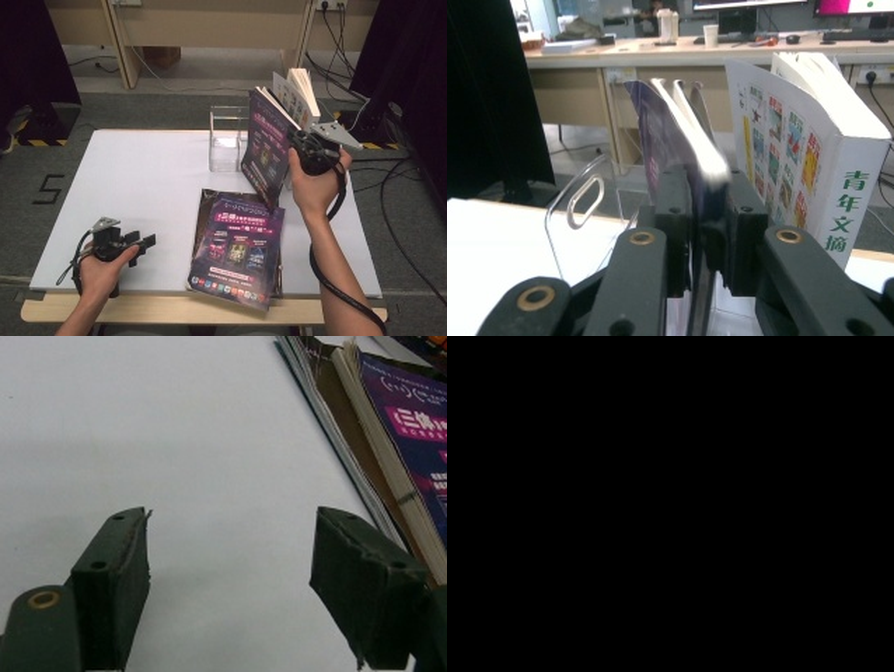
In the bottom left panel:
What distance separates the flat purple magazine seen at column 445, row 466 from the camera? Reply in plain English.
The range from the camera to the flat purple magazine seen at column 445, row 466 is 9 inches.
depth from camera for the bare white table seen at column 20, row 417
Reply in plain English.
From the lens, the bare white table seen at column 20, row 417 is about 5 inches away.
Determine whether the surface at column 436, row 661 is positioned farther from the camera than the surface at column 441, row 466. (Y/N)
N
